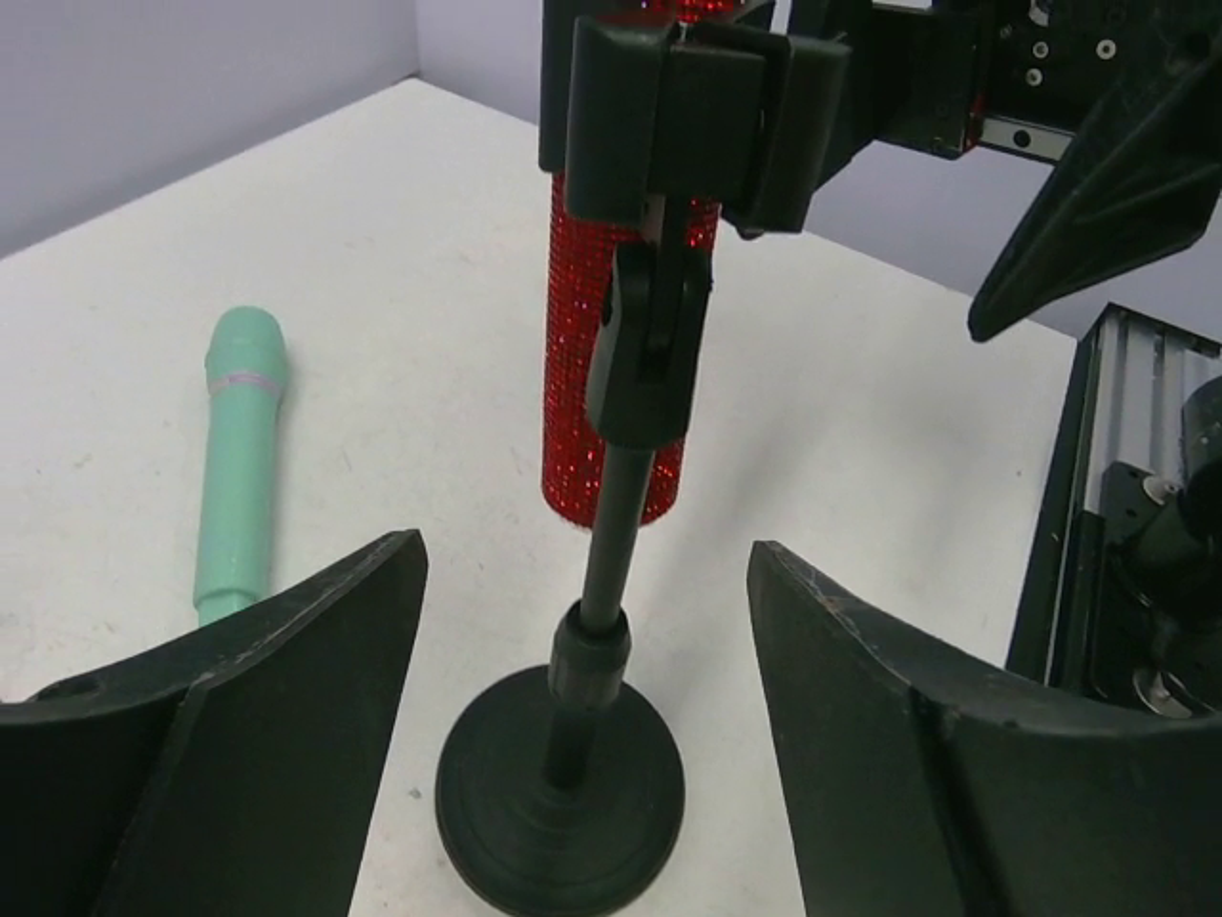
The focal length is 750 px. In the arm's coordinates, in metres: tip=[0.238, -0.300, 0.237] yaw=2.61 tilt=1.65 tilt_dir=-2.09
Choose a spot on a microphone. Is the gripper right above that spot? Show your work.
Microphone: pixel (583, 247)
Where the gripper would land: (534, 871)
Error right in the picture ≈ -0.005 m, ignoring height (the point only appears right of the landing spot because of the viewpoint)
Error up in the picture ≈ 0.058 m
Picture right, in the arm's axes = (cos(yaw), sin(yaw)) = (cos(2.61), sin(2.61)) = (-0.862, 0.507)
Picture up, in the arm's axes = (-sin(yaw), cos(yaw)) = (-0.507, -0.862)
Move = error right × picture right + error up × picture up = -0.005 × (-0.862, 0.507) + 0.058 × (-0.507, -0.862) = (-0.025, -0.053) m
Goal = tip + move = (0.238, -0.300) + (-0.025, -0.053) = (0.213, -0.353) m
Distance to move = √((-0.025)² + (-0.053)²) = 0.059 m
Lined up (within 0.02 m)? 0.059 ≥ 0.02, so no
